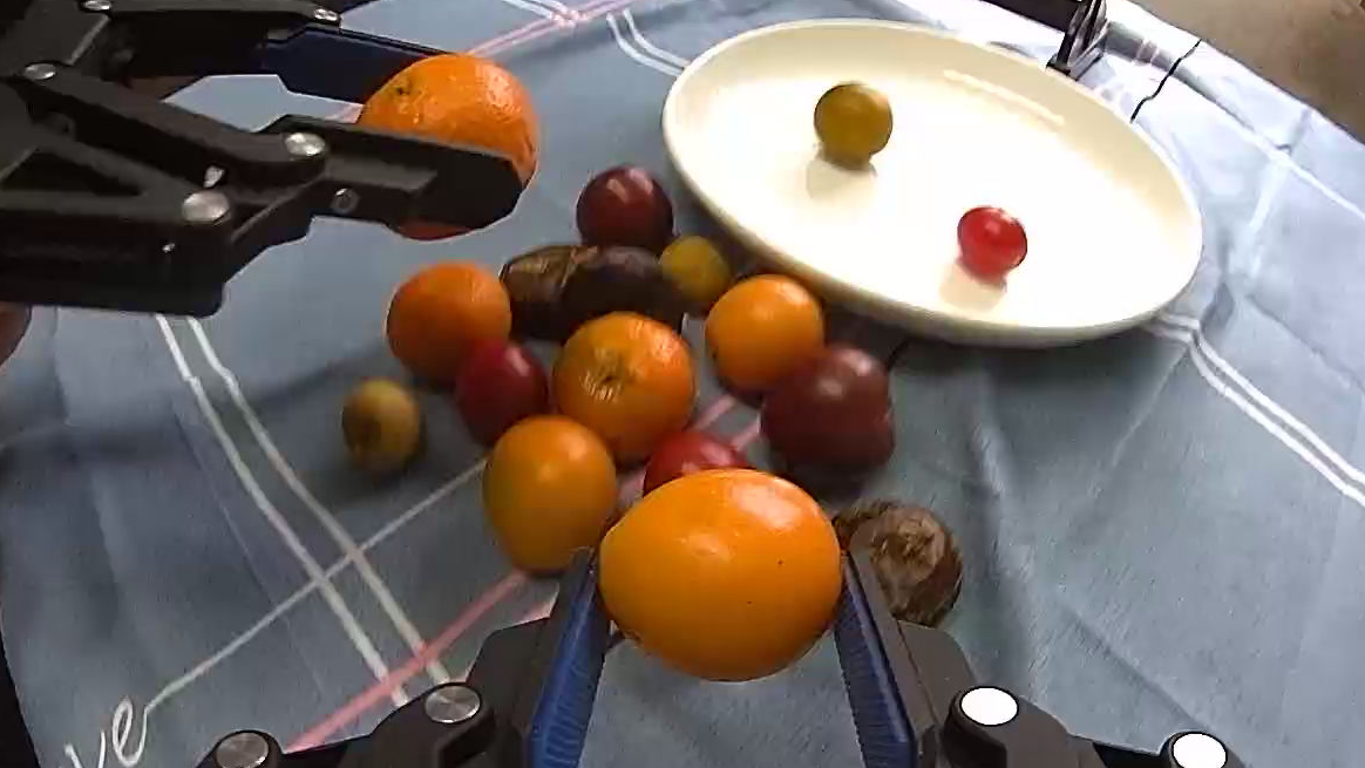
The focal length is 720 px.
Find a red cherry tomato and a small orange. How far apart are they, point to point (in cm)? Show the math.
Red cherry tomato: pixel (989, 231), depth ~ 26.7 cm
Small orange: pixel (721, 570), depth ~ 10.2 cm
Offset across the image ~ 13.7 cm
Depth offset = 26.7 - 10.2 = 16.5 cm
Total distance = sqrt(offset across the image**2 + depth offset**2) = sqrt(13.7**2 + 16.5**2) = 21.4 cm
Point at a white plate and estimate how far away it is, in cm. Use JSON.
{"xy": [989, 126], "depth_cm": 36.7}
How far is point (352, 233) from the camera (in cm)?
29.2
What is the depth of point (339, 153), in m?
0.116
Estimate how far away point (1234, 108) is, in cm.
45.3
